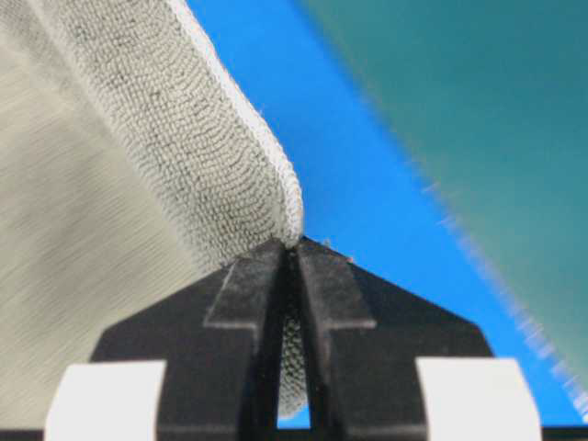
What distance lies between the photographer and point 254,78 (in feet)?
0.999

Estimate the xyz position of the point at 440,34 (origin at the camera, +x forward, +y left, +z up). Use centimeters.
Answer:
(32.5, -8.2, 10.6)

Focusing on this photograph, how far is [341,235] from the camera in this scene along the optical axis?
11.71 inches

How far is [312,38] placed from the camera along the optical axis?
0.317 m

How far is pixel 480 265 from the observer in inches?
12.34

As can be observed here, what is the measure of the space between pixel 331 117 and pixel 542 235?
0.432ft

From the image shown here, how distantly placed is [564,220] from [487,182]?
1.92 inches

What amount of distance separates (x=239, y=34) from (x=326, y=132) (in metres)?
0.068

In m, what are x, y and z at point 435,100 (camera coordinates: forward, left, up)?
(0.324, -0.079, 0.070)

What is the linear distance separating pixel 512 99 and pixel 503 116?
0.011 meters

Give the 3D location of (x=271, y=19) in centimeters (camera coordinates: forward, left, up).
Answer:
(31.4, 1.0, 11.0)

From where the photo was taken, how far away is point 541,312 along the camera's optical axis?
1.037 ft

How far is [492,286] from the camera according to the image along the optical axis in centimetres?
31.3

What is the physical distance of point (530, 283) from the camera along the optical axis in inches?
12.51

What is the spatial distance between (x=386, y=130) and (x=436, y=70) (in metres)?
0.045

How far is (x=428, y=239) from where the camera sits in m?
0.309

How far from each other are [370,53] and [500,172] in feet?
0.313

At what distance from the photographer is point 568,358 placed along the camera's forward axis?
0.314m
